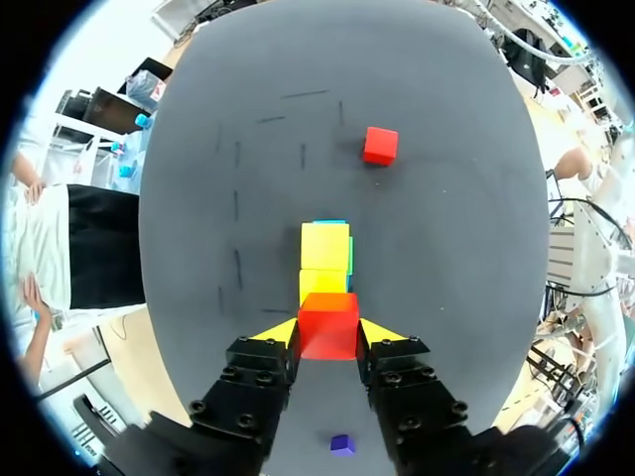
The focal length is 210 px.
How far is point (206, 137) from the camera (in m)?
0.231
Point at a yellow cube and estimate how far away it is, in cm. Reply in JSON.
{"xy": [324, 240], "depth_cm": 13.2}
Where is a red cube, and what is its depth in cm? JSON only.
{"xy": [382, 141], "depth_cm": 18.2}
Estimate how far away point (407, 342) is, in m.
0.079
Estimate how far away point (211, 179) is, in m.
0.232
